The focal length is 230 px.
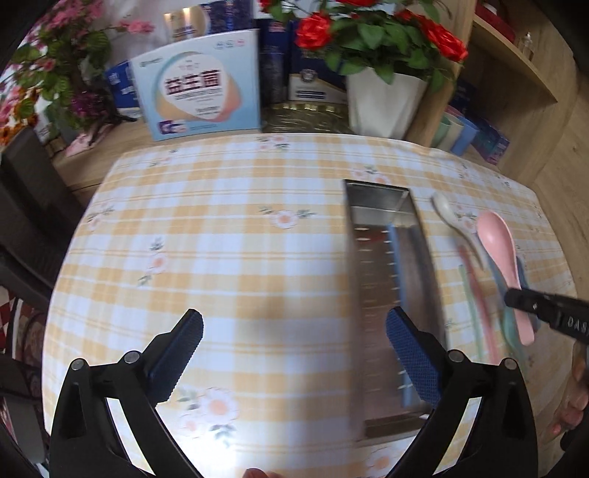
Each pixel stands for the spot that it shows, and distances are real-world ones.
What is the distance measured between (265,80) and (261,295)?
0.52m

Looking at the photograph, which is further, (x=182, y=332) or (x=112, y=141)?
(x=112, y=141)

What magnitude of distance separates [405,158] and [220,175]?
0.34 metres

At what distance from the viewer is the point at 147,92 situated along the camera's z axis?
0.33 m

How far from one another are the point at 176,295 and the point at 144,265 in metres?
0.07

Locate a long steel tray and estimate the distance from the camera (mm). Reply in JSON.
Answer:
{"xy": [376, 186], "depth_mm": 272}

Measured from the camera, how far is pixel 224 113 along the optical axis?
0.42 meters

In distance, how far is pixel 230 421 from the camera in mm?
156

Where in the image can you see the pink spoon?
[497,235]

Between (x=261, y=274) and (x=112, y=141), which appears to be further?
(x=112, y=141)

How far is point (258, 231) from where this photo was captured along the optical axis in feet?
0.90

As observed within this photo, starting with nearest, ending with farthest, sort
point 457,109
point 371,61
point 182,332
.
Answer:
1. point 182,332
2. point 371,61
3. point 457,109

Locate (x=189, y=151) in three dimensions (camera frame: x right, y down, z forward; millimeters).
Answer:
(-193, -173, 367)

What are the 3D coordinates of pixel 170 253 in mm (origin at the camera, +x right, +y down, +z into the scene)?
(-150, 11, 251)

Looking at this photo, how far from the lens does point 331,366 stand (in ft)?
0.63

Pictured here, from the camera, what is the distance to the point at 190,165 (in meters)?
0.34

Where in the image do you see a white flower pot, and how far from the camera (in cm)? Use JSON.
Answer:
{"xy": [383, 103], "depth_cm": 33.4}

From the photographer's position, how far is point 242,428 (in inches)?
6.03

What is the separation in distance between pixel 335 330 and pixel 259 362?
8.1 centimetres

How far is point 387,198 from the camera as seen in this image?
0.932ft
